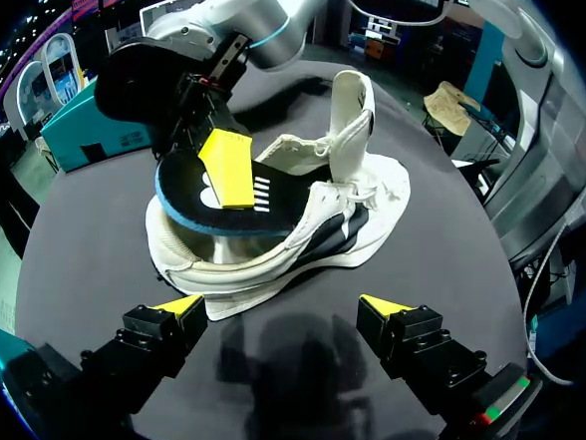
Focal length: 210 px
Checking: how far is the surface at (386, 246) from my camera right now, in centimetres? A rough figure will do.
About 23 cm.

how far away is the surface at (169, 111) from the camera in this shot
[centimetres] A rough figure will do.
I'd say 13 cm.

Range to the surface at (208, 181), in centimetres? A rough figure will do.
Estimated at 10 cm.

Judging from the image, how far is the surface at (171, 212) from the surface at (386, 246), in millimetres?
Looks like 225 mm.

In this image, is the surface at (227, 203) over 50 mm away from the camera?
yes

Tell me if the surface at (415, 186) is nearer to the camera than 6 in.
no

